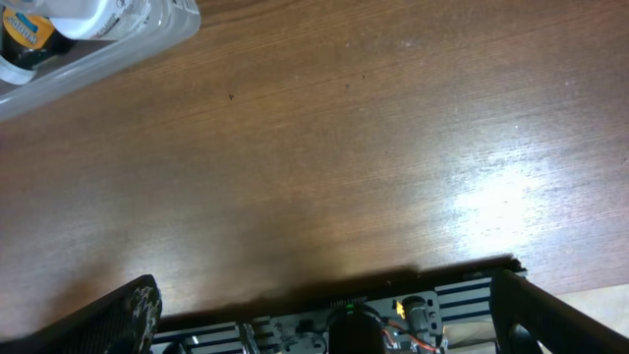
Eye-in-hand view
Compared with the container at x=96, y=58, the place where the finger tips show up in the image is lower.
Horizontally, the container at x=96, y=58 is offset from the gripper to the left.
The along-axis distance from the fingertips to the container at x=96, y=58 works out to 25.8 centimeters.
